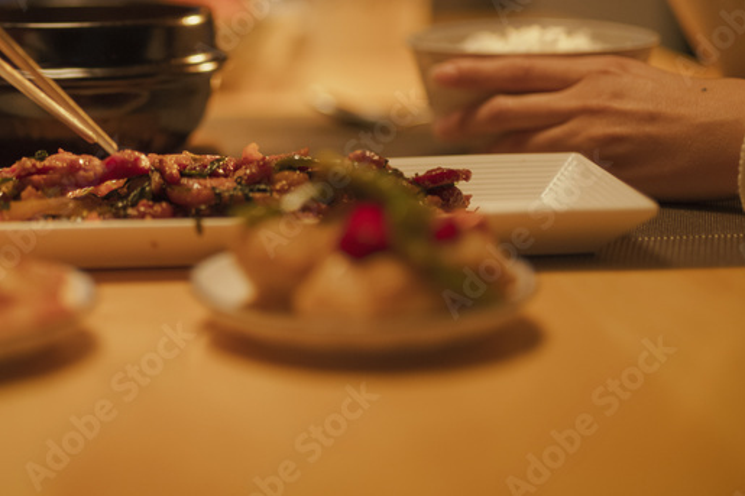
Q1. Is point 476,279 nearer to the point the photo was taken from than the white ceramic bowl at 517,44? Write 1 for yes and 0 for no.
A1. 1

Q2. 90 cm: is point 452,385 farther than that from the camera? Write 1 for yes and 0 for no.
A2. 0

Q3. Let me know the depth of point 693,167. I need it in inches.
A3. About 25.7 in.

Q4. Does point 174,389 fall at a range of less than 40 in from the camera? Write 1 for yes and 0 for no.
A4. 1

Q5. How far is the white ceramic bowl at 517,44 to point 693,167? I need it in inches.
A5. About 6.8 in.

